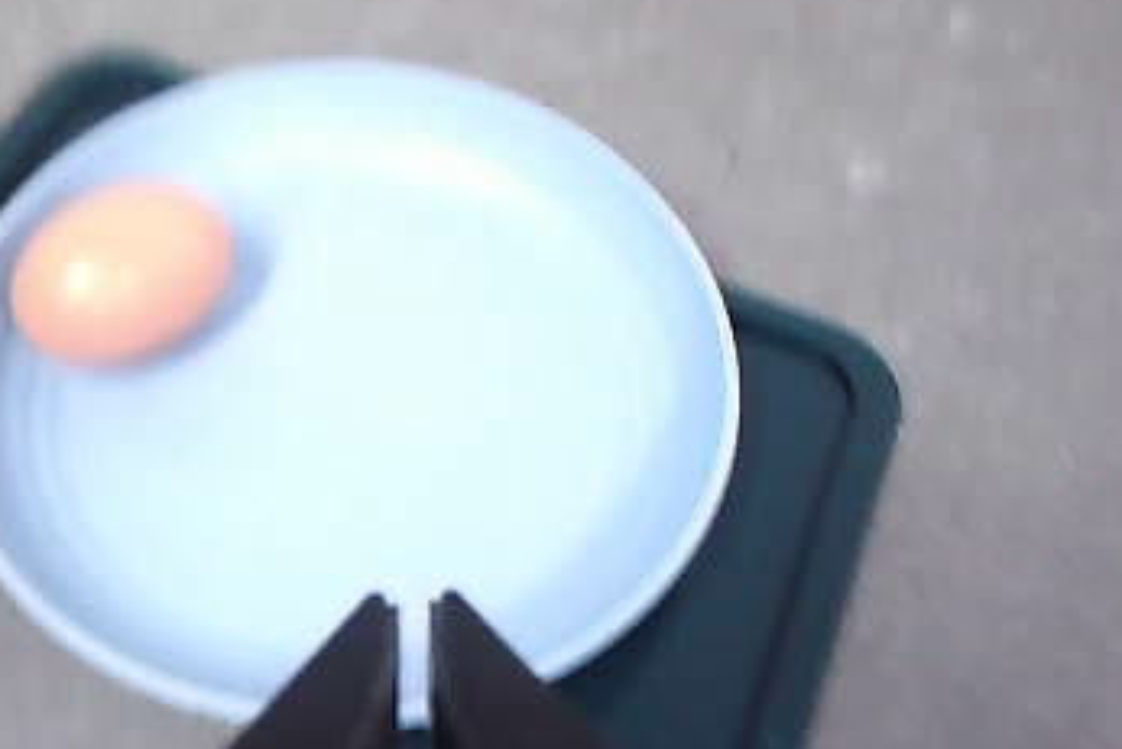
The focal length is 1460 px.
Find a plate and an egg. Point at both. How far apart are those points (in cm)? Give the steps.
Plate: at (462, 377), depth ≈ 39.4 cm
Egg: at (124, 270), depth ≈ 36.6 cm
Gap across the image ≈ 9.0 cm
Depth gap = 39.4 - 36.6 = 2.8 cm
Straight-line distance = √(gap across the image² + depth gap²) = √(9.0² + 2.8²) = 9.4 cm
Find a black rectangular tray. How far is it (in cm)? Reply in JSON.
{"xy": [708, 695], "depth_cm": 35.0}
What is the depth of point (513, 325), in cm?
40.4
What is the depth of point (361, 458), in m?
0.378
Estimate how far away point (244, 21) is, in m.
0.487
